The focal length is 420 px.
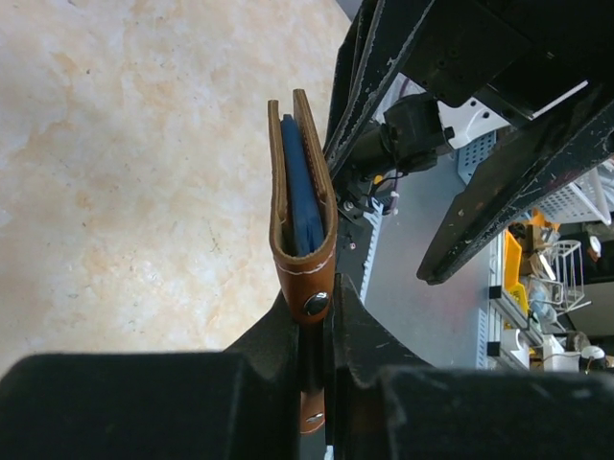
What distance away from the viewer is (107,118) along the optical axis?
0.349m

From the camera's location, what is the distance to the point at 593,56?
0.134 m

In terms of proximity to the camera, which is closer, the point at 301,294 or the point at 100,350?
the point at 301,294

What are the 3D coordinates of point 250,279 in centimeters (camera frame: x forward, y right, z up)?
(42.4, -5.7, -5.0)

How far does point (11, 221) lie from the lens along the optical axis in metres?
0.285

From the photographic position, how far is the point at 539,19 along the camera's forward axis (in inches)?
5.28

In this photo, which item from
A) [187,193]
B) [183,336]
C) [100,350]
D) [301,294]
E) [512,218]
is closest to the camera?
[301,294]

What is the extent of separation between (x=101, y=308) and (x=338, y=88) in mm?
247

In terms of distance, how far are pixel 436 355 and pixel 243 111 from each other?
47.4 cm

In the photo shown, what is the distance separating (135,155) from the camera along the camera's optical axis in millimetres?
361

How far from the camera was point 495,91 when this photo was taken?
0.178m

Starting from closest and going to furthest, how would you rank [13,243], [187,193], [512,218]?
[512,218]
[13,243]
[187,193]

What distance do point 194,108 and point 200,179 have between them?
0.074 metres

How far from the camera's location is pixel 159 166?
14.76 inches

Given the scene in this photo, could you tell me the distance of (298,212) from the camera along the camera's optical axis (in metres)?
0.099

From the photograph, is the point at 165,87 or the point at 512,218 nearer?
the point at 512,218

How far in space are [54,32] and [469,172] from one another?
2.476 ft

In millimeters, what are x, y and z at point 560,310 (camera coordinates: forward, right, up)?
(3275, 2059, -658)

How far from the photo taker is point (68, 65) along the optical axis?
33.5 centimetres

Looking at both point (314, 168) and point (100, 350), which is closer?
point (314, 168)

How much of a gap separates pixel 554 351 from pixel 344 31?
867 mm

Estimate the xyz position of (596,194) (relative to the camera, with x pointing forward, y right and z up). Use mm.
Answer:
(877, 631, 79)

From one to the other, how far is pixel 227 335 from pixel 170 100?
230mm
